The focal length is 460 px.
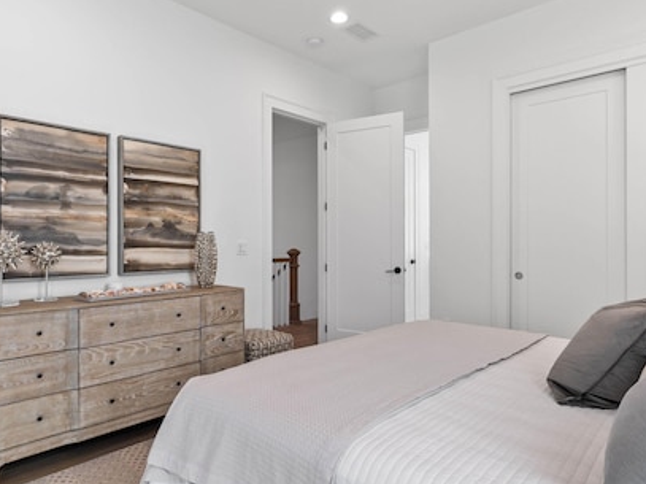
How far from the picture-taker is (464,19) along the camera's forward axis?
3574mm

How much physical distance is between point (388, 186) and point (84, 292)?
8.64ft

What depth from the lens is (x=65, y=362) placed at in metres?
2.14

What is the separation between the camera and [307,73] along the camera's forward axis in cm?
425

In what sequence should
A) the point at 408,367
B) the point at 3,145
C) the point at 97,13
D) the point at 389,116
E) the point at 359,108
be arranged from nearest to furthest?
the point at 408,367 < the point at 3,145 < the point at 97,13 < the point at 389,116 < the point at 359,108

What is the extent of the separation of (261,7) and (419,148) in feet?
9.30

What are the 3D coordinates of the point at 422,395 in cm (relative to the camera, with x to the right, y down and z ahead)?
(30, 48, 147)

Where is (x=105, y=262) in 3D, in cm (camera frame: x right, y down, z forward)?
(-135, 13, 270)

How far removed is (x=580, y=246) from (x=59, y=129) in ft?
11.2

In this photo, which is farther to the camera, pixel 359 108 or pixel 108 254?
pixel 359 108

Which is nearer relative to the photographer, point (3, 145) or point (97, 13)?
point (3, 145)

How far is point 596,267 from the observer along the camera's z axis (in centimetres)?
328

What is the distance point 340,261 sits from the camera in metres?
4.41

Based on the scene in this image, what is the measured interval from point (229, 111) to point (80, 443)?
249cm

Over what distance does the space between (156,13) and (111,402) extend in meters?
2.51

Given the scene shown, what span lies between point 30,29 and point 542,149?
3.41 metres

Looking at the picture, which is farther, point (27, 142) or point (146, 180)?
point (146, 180)

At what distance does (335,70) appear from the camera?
454 cm

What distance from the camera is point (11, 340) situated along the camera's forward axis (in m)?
1.96

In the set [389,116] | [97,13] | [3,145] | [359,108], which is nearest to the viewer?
[3,145]

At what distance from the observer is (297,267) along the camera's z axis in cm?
652

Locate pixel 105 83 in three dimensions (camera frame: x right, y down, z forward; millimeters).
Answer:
(-1369, -996, 2747)

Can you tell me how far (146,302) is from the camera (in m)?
2.49
